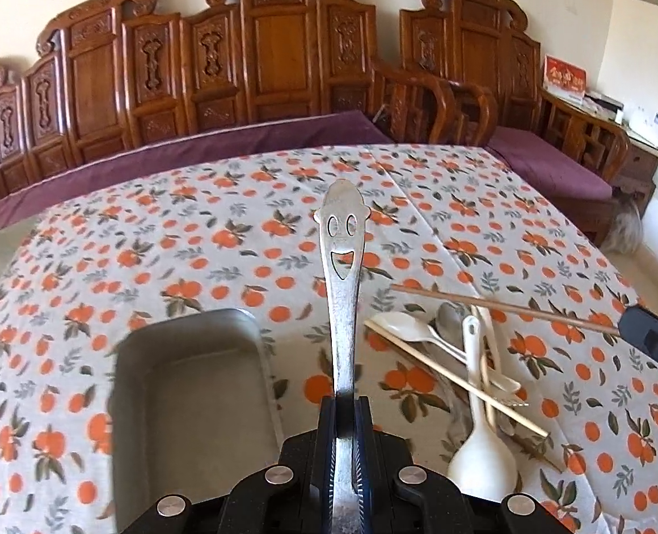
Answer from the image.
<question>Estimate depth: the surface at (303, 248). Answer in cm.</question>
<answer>roughly 41.6 cm</answer>
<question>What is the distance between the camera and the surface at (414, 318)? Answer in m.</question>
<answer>roughly 0.310 m</answer>
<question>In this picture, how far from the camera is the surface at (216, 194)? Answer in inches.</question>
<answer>roughly 20.7 in</answer>
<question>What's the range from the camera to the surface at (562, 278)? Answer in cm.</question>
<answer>roughly 39.0 cm</answer>
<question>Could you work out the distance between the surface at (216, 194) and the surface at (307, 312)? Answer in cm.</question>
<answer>roughly 29.3 cm</answer>
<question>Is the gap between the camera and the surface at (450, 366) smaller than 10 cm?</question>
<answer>no</answer>
